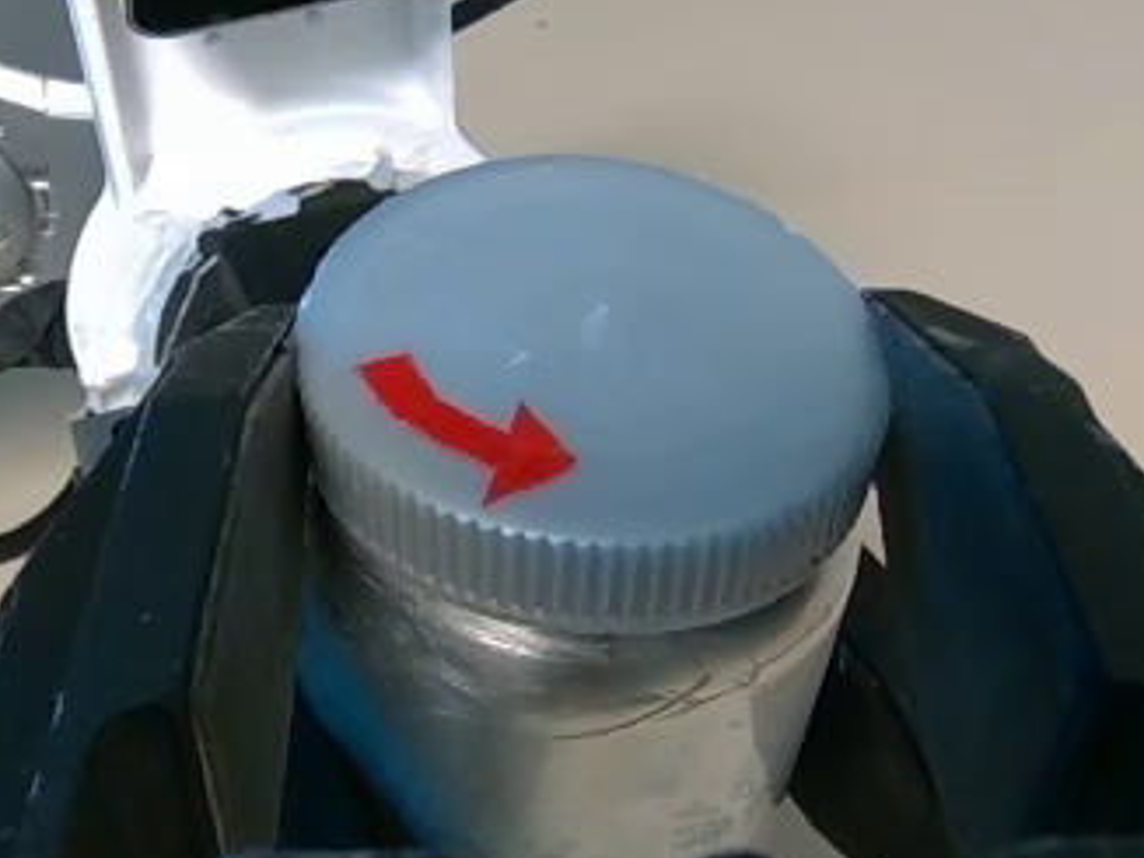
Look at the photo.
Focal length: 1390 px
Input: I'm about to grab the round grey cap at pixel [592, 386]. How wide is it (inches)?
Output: 1.9 in
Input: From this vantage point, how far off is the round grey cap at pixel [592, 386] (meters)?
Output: 0.112 m
